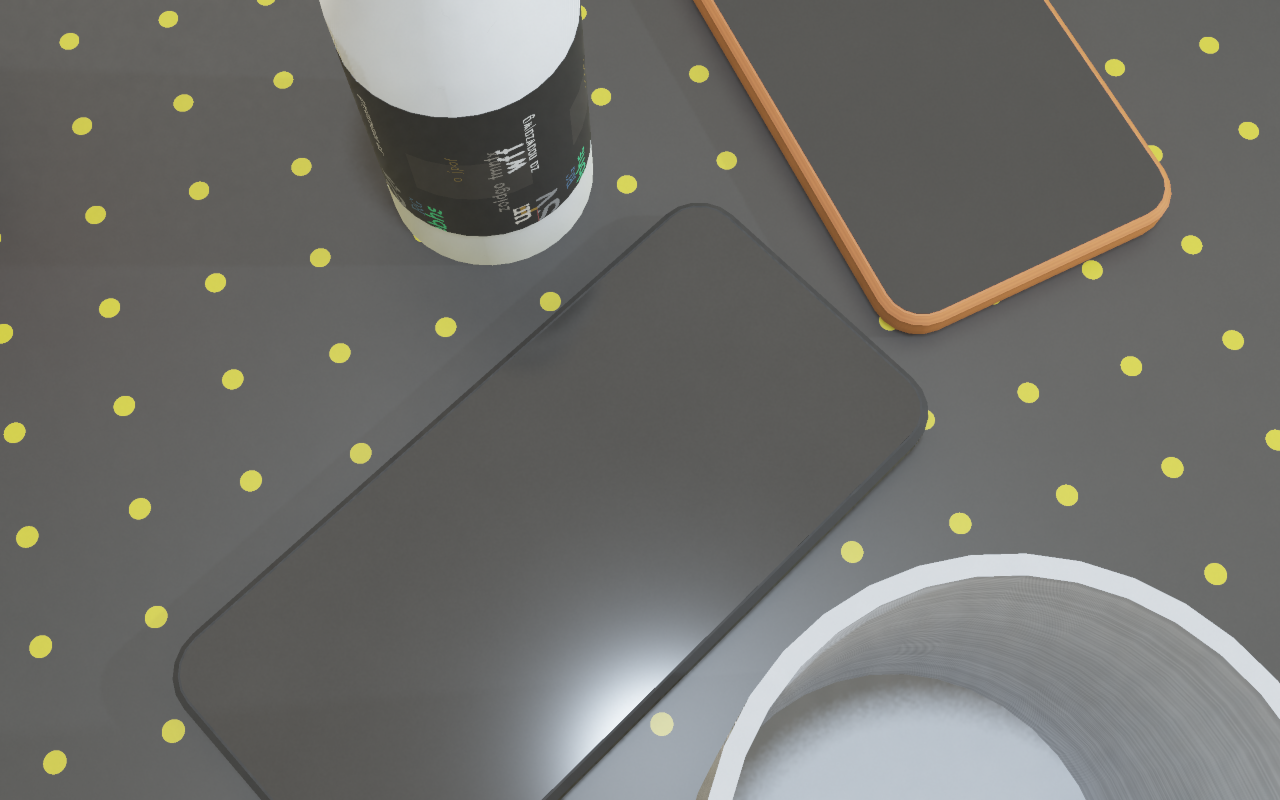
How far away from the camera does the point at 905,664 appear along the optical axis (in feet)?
0.869

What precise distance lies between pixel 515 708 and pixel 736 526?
57 mm

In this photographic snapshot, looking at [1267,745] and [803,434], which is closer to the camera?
[1267,745]

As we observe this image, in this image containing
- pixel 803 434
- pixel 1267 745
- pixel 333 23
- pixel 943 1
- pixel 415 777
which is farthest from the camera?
pixel 943 1

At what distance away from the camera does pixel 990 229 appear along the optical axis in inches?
12.01

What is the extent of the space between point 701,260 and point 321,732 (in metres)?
0.126

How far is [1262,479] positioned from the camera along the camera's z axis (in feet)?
0.967

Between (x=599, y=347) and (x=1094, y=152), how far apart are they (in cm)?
12.0

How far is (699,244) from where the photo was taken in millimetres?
304

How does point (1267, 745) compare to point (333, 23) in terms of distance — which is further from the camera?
point (333, 23)

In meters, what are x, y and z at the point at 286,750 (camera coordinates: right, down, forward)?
(-0.069, 0.068, 0.270)

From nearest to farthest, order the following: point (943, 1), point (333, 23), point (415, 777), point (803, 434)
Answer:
point (333, 23) < point (415, 777) < point (803, 434) < point (943, 1)

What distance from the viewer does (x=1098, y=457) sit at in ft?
0.973

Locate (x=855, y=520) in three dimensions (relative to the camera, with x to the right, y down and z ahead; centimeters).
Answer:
(4.5, 2.5, 29.2)

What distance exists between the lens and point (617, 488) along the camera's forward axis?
28.6cm

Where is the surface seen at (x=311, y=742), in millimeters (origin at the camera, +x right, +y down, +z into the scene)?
(-64, 67, 270)

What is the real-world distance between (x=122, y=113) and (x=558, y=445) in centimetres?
13.4

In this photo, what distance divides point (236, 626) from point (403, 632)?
3.4 cm

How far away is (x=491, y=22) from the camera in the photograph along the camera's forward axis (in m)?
0.235

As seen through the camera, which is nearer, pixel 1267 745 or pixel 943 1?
pixel 1267 745

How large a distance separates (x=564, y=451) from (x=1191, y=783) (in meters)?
0.134

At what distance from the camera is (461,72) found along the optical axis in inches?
9.44

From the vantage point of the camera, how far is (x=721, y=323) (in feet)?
0.978
